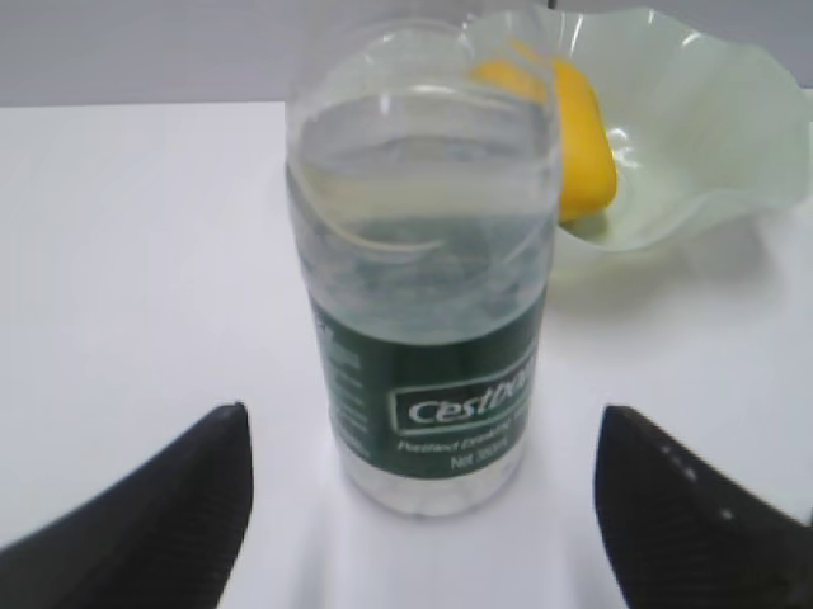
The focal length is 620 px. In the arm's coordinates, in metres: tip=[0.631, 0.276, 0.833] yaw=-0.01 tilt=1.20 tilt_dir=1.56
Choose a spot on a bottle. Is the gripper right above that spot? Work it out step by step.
Bottle: at (426, 292)
Where the gripper would land: (412, 595)
Gap right in the image ~ 0.001 m
Gap up in the image ~ 0.024 m
Image right, in the arm's axes = (cos(yaw), sin(yaw)) = (cos(-0.01), sin(-0.01)) = (1.000, -0.010)
Image up, in the arm's axes = (-sin(yaw), cos(yaw)) = (0.010, 1.000)
Move = gap right * image right + gap up * image up = 0.001 * (1.000, -0.010) + 0.024 * (0.010, 1.000) = (0.001, 0.024) m
Target = tip + move = (0.631, 0.276) + (0.001, 0.024) = (0.632, 0.300) m
Length of the move = sqrt(0.001**2 + 0.024**2) = 0.024 m
Lined up (within 0.02 m)? 0.024 >= 0.02, so no
